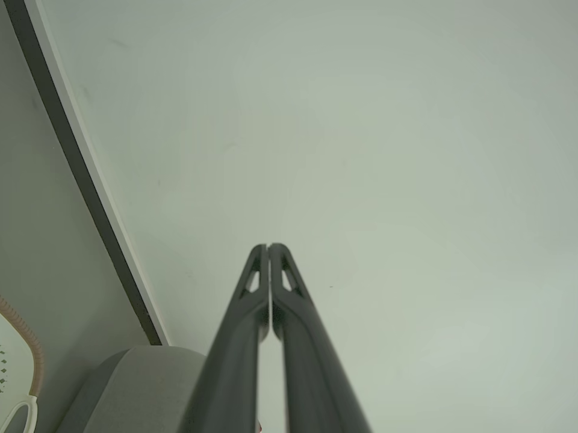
the spot at column 554, row 310 distance from viewpoint ... 33.7 in
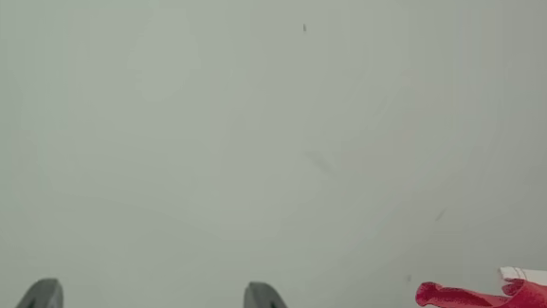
the spot at column 473, row 39 distance from viewpoint ... 25.0 in
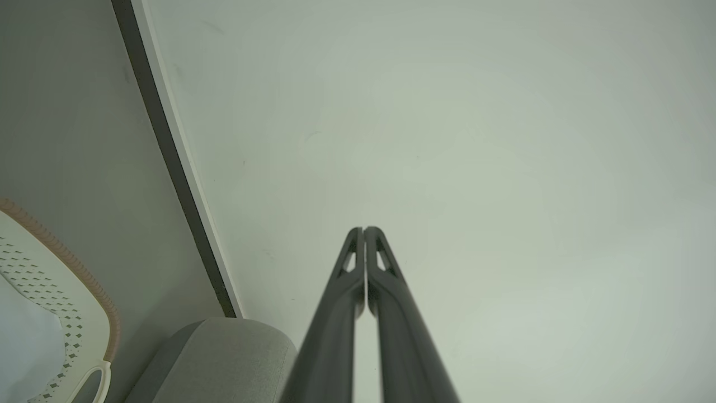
the spot at column 582, row 234 distance from viewpoint ... 28.6 in
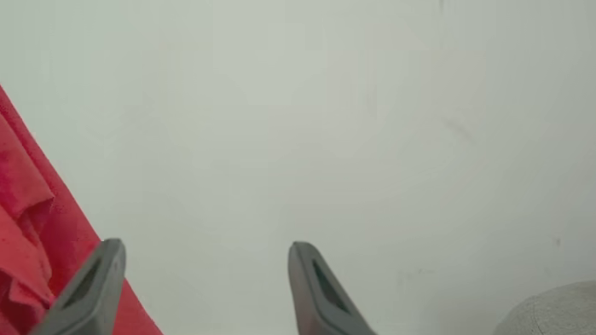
the spot at column 77, row 155 distance from viewpoint ... 26.3 in
